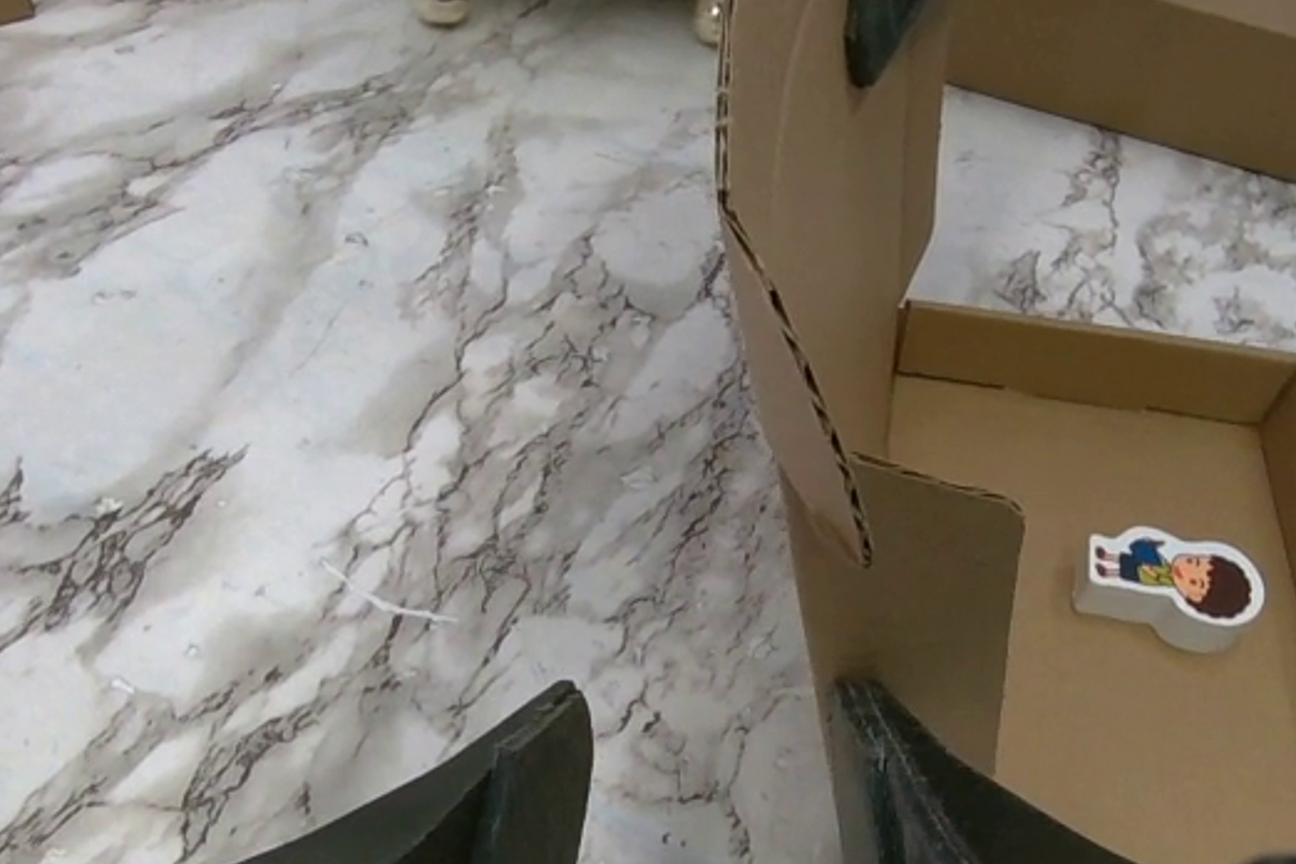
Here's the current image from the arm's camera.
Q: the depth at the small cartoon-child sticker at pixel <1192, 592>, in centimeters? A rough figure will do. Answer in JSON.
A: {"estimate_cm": 28}
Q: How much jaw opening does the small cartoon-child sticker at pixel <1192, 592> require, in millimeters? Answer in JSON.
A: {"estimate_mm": 29}
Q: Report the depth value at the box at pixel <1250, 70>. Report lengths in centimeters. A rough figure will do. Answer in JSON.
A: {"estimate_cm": 43}
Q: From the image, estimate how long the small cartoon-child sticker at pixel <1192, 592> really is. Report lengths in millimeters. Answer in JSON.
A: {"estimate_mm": 53}
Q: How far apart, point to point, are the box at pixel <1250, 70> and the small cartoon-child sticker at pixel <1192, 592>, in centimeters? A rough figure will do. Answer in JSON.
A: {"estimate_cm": 29}
